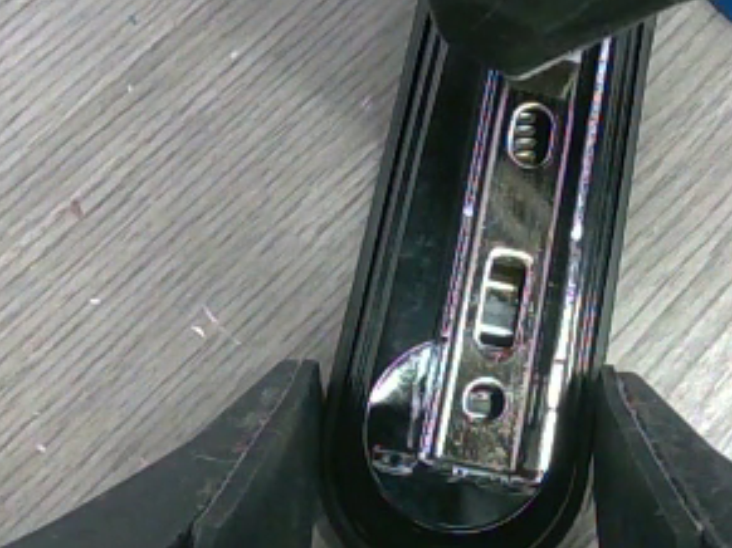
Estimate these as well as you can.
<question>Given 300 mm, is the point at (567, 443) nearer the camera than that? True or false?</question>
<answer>True.</answer>
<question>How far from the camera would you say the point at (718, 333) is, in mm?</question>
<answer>156 mm.</answer>
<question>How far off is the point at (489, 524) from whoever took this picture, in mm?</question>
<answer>137 mm.</answer>
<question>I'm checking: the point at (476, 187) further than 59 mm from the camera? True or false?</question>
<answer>True.</answer>
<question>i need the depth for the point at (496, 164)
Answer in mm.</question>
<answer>134 mm.</answer>
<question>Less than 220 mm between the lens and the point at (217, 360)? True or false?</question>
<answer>True.</answer>
